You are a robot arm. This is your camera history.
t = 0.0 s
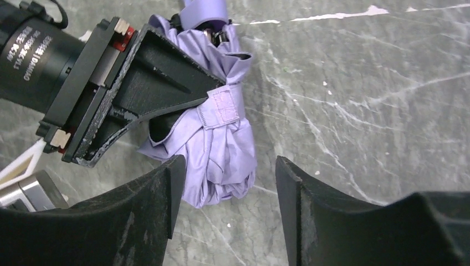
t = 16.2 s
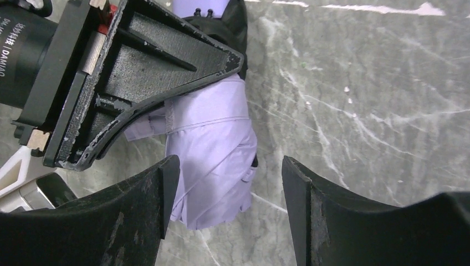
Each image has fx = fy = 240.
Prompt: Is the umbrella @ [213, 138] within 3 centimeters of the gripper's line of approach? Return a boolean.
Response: true

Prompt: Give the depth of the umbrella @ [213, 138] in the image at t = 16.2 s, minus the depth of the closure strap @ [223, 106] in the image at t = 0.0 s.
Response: -3.5 centimeters

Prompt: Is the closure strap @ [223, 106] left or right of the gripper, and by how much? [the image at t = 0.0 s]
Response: left by 0.8 centimeters

